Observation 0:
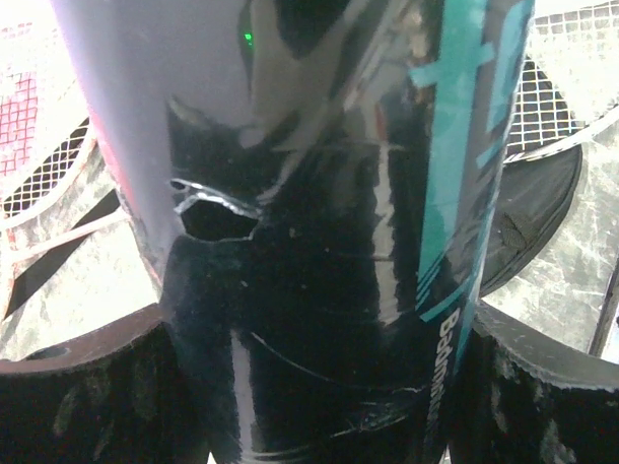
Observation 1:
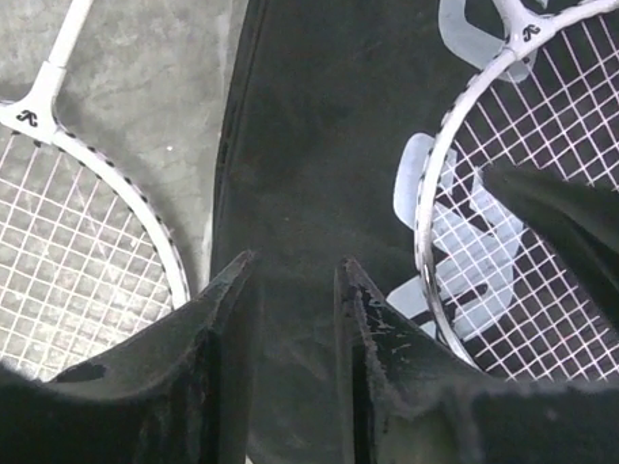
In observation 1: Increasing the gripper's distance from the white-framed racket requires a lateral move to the left.
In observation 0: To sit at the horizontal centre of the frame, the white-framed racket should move left.
